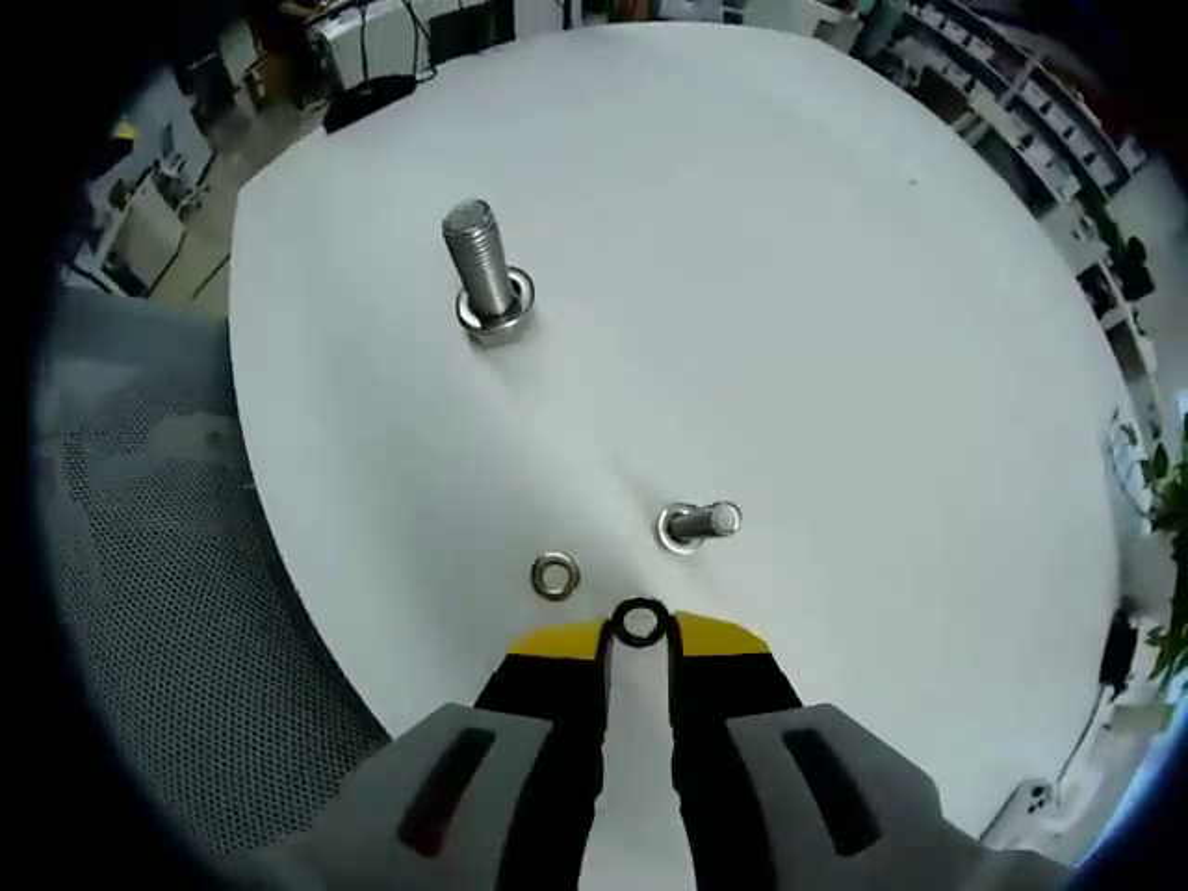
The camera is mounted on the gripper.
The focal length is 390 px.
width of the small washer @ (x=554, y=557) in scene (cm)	1.9
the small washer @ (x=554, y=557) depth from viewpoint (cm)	15.1
